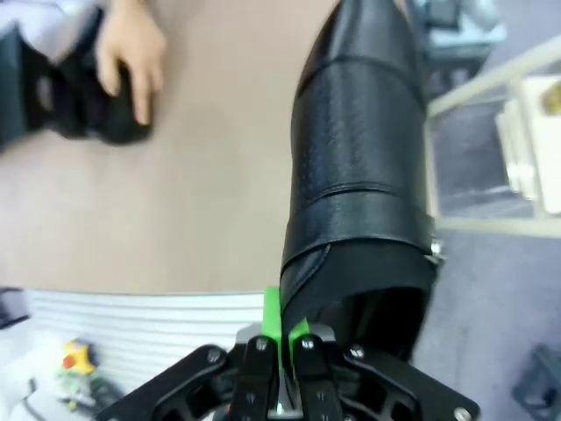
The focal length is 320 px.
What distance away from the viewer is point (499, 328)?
1166mm

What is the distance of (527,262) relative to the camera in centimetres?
111.3

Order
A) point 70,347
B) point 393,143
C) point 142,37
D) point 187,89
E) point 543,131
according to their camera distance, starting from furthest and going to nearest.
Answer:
point 70,347 > point 543,131 > point 187,89 > point 142,37 > point 393,143

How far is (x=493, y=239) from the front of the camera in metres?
1.151

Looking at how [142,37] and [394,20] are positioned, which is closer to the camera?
[394,20]

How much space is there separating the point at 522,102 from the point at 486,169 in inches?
27.86

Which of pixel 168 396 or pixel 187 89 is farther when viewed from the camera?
pixel 187 89

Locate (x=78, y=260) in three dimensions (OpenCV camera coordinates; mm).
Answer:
(-394, 86, 533)

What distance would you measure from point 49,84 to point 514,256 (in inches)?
64.80

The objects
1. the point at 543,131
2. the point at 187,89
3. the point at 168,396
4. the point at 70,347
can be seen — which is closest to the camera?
the point at 168,396

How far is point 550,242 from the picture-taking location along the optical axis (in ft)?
3.529

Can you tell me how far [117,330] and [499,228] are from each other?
1.034 meters

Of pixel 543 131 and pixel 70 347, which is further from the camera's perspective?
pixel 70 347

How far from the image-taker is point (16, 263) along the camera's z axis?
597mm

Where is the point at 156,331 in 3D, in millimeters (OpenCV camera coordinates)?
(-288, 267, 673)

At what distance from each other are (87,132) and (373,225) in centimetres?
52.3

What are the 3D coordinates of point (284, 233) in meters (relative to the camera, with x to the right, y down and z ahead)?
(0.006, 0.023, 0.436)

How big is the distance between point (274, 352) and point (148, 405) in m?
0.045

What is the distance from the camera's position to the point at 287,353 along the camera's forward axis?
0.375ft

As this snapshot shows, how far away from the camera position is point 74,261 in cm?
53.6

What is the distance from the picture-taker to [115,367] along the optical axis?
0.727 meters

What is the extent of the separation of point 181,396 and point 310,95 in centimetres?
13.3

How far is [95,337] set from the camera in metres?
0.730
